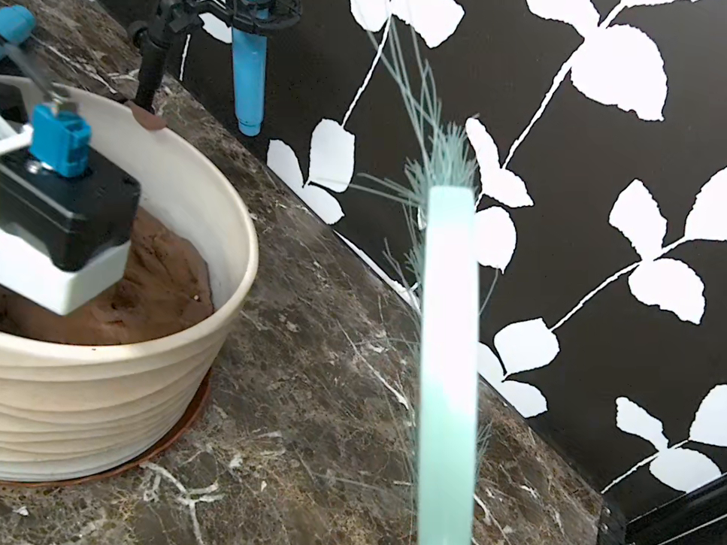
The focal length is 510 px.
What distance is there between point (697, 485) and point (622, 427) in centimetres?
12.6

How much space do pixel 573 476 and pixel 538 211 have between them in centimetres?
34.5

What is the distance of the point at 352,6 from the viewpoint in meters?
0.632

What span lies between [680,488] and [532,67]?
552mm

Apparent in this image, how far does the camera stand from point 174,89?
74.3cm

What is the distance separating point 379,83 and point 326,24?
0.089 meters

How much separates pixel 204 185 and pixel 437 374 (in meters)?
0.361

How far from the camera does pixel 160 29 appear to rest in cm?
47.3

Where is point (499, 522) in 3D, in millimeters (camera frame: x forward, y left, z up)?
(538, -157, -266)

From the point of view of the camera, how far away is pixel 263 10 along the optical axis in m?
0.508

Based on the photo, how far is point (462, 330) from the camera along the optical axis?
0.086 meters

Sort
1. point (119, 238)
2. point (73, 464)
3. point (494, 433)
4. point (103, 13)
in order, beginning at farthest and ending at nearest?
point (103, 13) → point (494, 433) → point (73, 464) → point (119, 238)

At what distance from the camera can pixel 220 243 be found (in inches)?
16.35

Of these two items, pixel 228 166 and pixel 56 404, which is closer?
pixel 56 404

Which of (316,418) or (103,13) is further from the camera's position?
(103,13)

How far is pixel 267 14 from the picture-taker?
51.0cm

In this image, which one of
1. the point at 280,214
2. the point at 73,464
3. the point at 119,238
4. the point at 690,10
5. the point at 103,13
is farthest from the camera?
the point at 103,13

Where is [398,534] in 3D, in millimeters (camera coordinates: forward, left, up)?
(472, -36, -239)

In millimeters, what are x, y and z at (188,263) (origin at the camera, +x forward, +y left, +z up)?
(417, 131, 4)

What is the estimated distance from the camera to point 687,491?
61.9cm

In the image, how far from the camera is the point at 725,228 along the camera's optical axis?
49.9 cm

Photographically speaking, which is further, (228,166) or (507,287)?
(228,166)

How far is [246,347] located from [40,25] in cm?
45.2
